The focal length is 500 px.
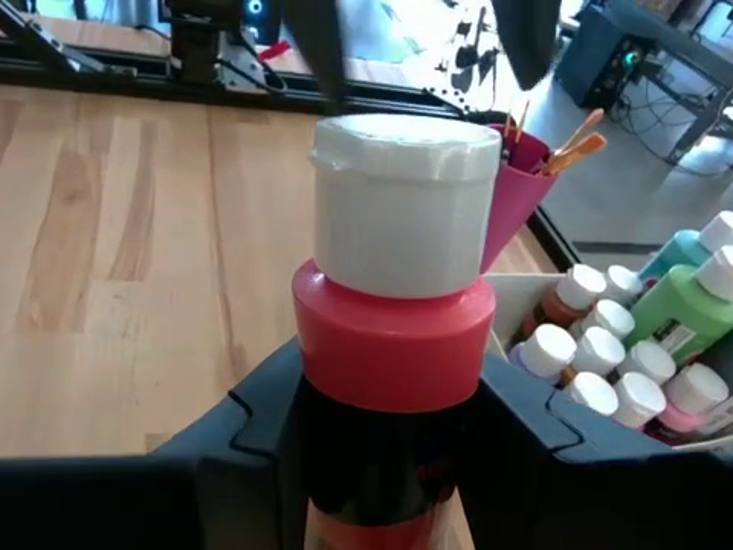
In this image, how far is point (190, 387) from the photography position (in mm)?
332

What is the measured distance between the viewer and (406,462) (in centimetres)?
7.8

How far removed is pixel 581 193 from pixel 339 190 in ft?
8.909

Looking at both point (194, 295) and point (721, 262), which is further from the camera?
point (194, 295)

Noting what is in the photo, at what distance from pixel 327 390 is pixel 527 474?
3.1cm

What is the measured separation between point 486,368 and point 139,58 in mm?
635

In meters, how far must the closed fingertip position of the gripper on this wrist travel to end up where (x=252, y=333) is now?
0.283

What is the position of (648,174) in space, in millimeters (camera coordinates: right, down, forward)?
(1587, -566, 2881)

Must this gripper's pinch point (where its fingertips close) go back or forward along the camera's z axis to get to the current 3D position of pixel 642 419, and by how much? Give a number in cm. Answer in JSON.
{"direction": "forward", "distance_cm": 18.8}

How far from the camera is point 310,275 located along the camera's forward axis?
0.078 meters

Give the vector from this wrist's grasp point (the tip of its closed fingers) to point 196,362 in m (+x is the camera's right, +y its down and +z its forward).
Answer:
(-0.125, 0.044, 0.237)

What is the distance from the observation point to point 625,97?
3.330 metres

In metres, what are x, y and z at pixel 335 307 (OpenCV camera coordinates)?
(-0.005, 0.005, 0.072)

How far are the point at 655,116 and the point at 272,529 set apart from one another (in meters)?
3.877

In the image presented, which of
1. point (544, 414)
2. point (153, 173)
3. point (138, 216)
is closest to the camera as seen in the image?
point (544, 414)

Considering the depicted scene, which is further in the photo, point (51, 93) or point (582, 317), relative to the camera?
point (51, 93)

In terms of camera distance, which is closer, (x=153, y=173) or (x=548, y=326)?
(x=548, y=326)

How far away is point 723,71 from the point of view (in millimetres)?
2780

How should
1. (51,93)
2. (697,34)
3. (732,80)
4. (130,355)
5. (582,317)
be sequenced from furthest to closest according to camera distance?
1. (697,34)
2. (732,80)
3. (51,93)
4. (582,317)
5. (130,355)

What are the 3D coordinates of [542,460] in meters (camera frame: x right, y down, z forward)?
(0.023, 0.024, 0.066)

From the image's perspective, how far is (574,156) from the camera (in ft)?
1.284

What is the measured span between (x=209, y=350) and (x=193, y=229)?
130mm

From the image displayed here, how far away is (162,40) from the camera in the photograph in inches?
25.61

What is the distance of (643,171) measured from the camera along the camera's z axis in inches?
114.11

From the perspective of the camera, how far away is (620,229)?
7.779 ft

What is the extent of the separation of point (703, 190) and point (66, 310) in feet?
11.020

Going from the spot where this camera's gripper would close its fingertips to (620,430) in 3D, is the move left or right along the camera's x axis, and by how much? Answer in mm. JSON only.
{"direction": "right", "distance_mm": 29}
